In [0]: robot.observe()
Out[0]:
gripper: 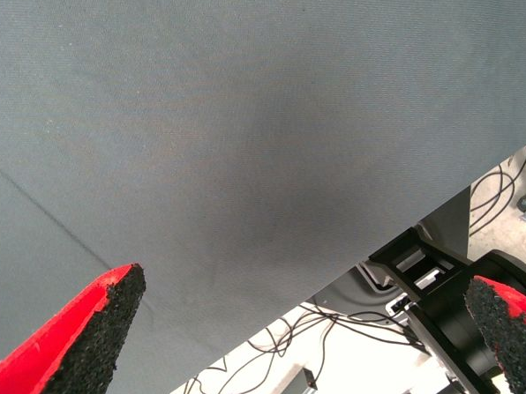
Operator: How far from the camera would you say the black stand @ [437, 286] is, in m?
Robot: 0.562 m from the camera.
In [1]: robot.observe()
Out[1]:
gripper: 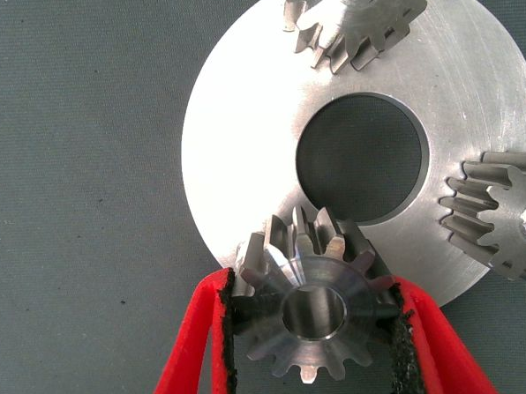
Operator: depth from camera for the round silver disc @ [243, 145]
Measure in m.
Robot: About 0.126 m from the camera.
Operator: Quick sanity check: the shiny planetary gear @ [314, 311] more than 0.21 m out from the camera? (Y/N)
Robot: N.
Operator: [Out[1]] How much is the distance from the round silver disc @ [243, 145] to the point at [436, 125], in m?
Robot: Close to 0.070 m.
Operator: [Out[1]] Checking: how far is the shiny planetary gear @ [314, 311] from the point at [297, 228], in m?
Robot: 0.023 m
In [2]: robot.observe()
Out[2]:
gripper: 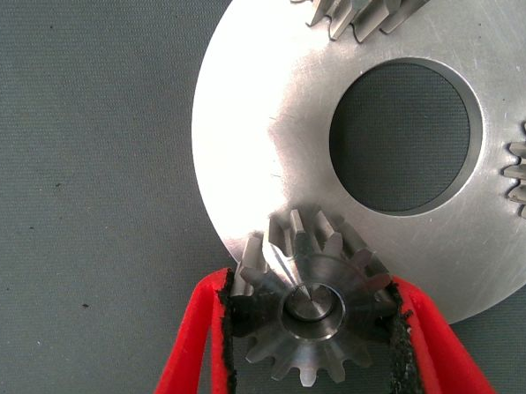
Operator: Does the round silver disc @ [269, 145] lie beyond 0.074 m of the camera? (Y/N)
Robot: Y.
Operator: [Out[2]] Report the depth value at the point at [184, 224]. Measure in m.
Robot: It's 0.119 m away.
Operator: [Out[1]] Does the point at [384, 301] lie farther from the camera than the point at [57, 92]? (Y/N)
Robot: N.
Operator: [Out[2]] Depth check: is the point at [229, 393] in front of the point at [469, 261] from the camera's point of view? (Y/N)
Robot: Y.
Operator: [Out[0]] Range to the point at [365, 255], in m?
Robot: Close to 0.239 m.
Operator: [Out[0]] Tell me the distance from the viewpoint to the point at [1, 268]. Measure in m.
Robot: 0.212 m from the camera.
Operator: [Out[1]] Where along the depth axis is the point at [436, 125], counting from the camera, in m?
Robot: 0.122 m.
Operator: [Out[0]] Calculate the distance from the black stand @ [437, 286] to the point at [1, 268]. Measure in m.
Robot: ~0.581 m
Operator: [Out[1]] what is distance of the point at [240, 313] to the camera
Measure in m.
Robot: Roughly 0.086 m from the viewpoint.
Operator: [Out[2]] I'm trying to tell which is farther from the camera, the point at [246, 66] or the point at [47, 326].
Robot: The point at [47, 326] is farther.
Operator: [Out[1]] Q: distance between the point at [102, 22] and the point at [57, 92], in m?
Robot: approx 0.031 m
